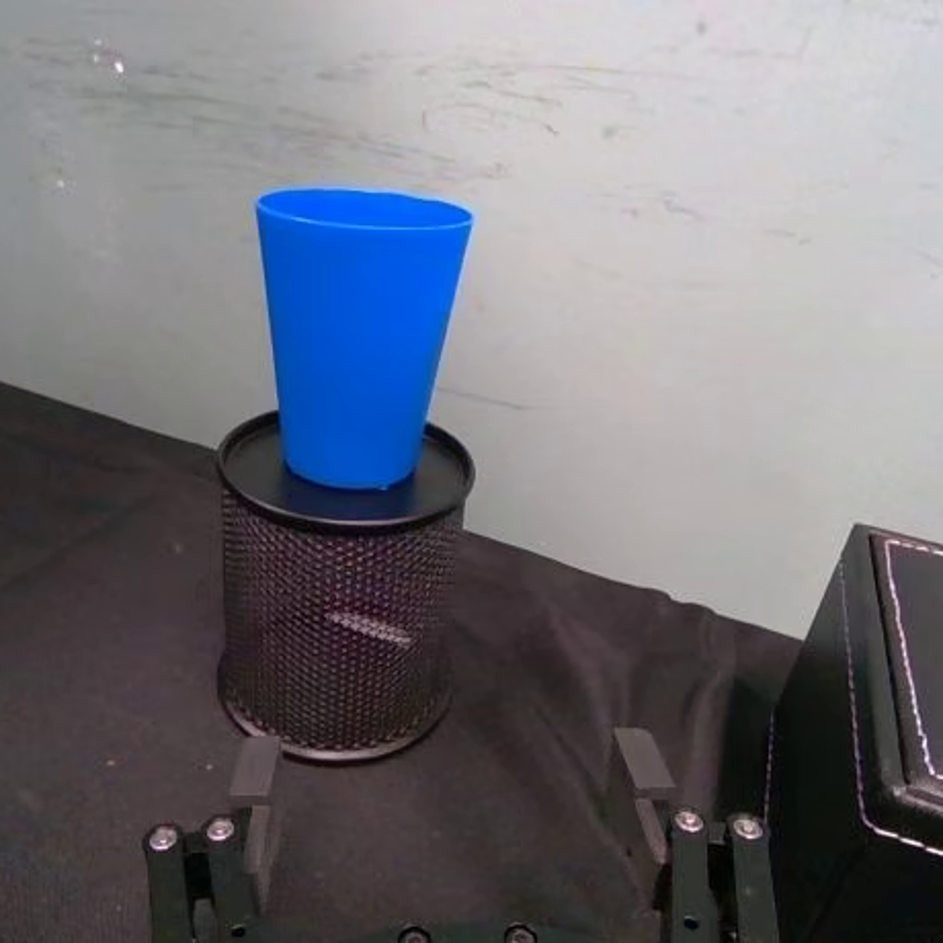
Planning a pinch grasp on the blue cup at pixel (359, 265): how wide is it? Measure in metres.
0.050

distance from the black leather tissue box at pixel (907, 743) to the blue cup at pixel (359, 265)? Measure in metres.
0.169

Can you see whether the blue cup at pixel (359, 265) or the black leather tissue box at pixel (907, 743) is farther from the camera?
blue cup

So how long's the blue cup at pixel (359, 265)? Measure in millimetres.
95

